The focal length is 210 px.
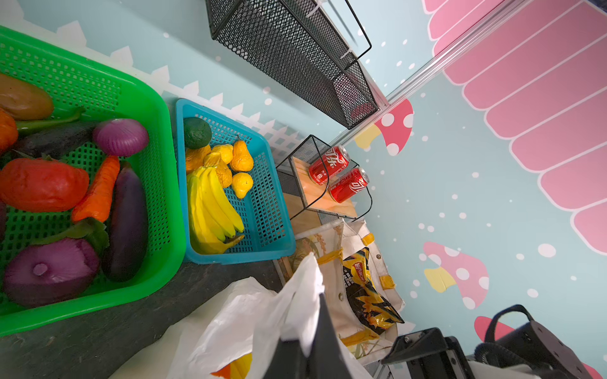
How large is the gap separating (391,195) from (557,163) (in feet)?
1.367

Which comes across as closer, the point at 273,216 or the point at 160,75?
the point at 160,75

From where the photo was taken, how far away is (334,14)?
0.465 meters

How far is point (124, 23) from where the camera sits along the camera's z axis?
0.340m

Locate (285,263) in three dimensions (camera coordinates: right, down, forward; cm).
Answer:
(-6.0, 20.4, 57.9)

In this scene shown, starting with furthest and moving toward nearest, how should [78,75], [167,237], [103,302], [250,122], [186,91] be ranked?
[250,122]
[186,91]
[78,75]
[167,237]
[103,302]

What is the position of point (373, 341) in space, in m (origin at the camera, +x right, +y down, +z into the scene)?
(0.134, 0.301, 0.431)

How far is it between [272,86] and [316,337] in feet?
1.877

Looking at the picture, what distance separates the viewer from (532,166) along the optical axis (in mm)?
569

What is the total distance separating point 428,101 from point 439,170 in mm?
229

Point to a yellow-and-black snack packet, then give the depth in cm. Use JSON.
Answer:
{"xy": [368, 295], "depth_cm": 46.9}

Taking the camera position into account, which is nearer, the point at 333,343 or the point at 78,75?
the point at 333,343

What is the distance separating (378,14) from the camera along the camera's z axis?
510 millimetres

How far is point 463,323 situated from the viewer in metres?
0.621

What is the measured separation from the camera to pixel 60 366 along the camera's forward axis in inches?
9.98

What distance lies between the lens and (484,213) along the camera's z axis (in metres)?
0.617

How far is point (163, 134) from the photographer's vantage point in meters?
0.388

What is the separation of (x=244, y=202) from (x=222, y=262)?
10.10 inches

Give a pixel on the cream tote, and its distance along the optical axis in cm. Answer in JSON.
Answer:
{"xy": [332, 263], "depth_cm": 44.1}
